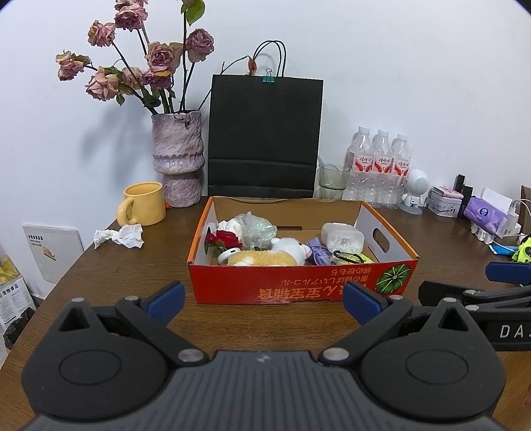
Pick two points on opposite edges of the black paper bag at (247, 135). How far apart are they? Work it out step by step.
True span ≈ 24.9 cm
Opposite edges: (208, 133), (319, 141)
Span in pixels = sqrt((319 - 208)^2 + (141 - 133)^2) = 111 px
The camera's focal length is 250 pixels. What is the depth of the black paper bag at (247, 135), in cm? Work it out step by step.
Distance = focal length * true span / span in pixels = 250 * 24.9 / 111 = 56.1 cm
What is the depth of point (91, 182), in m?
0.682
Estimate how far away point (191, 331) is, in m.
0.280
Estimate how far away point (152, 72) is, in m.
0.373
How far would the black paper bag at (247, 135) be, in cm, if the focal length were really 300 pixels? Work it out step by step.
Distance = focal length * true span / span in pixels = 300 * 24.9 / 111 = 67.3 cm
